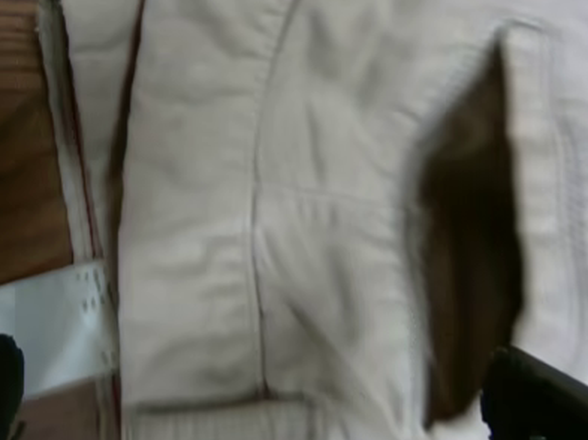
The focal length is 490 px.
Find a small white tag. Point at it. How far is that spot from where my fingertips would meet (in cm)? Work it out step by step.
Where the fingertips would meet: pixel (251, 363), depth ≈ 9.5 cm
Small white tag: pixel (50, 309), depth ≈ 15.5 cm
Forward = object depth - fingertip depth = 15.5 - 9.5 = 6.0 cm
Right of the fingertips ≈ -6.5 cm
Down from the fingertips ≈ 0.4 cm
Distance = sqrt(forward^2 + right^2 + down^2) = sqrt(6.0^2 + (-6.5)^2 + 0.4^2) = 8.9 cm
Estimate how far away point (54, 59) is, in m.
0.15
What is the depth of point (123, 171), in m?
0.15
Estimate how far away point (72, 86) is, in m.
0.15
